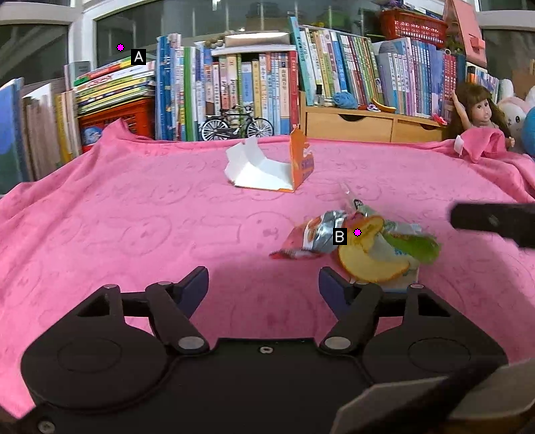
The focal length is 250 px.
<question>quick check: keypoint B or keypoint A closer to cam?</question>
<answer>keypoint B</answer>
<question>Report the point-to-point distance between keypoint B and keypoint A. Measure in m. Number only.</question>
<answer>1.028</answer>
